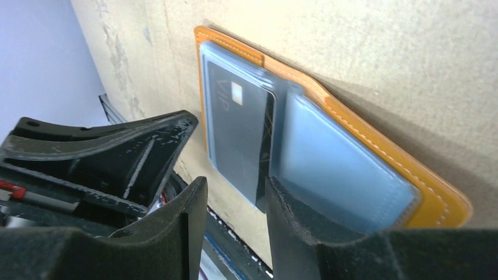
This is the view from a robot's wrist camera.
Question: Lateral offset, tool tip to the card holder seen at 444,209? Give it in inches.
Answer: That's 2.5 in right.

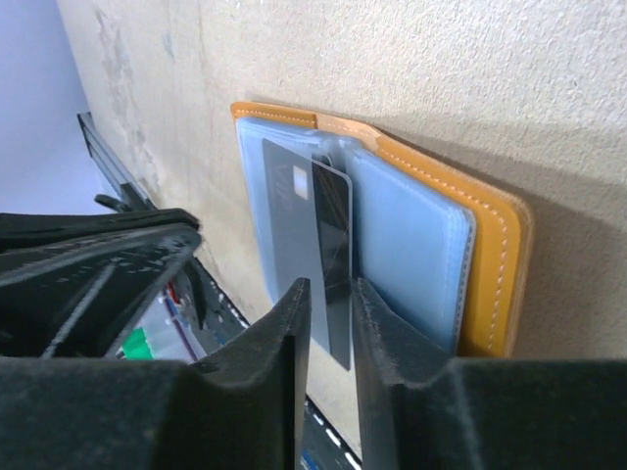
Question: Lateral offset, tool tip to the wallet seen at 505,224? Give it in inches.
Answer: That's 1.5 in right.

